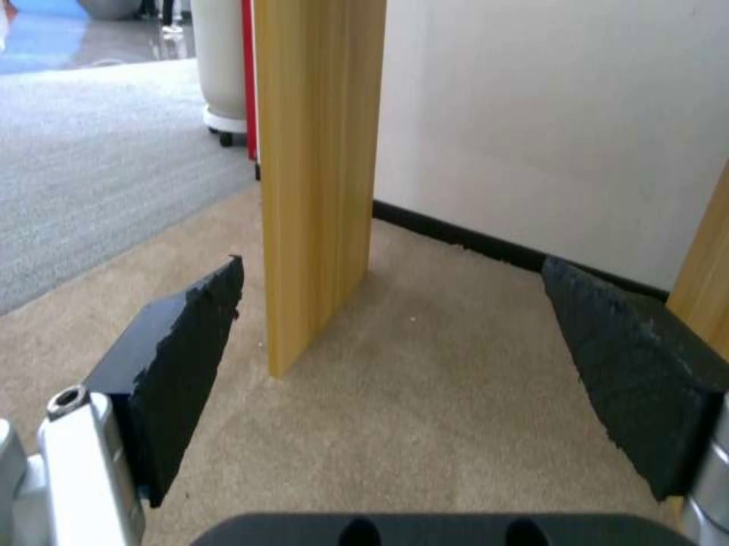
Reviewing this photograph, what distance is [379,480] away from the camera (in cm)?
57.1

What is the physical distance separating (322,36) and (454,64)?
52.9 cm

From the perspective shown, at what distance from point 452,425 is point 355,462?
19.5cm

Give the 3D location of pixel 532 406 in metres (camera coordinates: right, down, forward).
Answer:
(0.334, 0.203, 0.726)

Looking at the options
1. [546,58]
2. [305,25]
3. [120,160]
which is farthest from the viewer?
[120,160]

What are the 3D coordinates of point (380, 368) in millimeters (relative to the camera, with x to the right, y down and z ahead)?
(32, 150, 748)

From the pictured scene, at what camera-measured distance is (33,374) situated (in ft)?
2.02

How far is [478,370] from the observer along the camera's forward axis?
0.78 meters

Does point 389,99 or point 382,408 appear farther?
point 389,99

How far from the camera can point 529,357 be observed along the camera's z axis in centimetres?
83.4

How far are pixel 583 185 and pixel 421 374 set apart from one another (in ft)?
1.96

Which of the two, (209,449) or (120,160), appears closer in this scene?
(209,449)

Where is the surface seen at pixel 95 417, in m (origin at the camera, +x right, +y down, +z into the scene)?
(-0.054, 0.022, 0.074)

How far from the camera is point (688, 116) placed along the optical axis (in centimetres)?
81.9

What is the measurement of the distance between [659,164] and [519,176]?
31.4 cm

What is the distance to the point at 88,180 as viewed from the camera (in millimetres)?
1277

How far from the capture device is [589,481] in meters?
0.62

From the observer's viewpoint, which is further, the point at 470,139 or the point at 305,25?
the point at 470,139

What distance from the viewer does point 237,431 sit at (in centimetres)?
61.0

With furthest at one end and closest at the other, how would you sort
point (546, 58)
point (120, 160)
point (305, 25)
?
point (120, 160)
point (546, 58)
point (305, 25)

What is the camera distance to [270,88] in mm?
530

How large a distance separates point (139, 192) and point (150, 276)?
1.521ft

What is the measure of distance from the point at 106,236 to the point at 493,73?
43.94 inches
